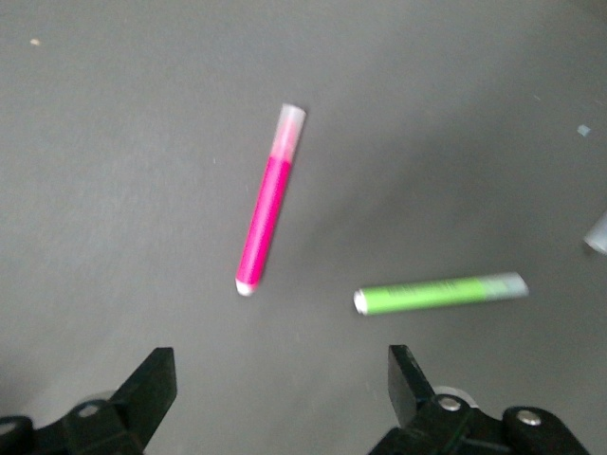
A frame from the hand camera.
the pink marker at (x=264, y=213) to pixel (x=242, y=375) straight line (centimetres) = 13.3
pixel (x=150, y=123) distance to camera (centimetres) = 25.0
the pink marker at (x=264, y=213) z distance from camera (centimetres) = 26.3
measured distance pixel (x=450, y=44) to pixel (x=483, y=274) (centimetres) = 17.7
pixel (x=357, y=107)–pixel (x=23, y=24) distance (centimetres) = 22.0
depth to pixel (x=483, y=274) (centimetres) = 29.7
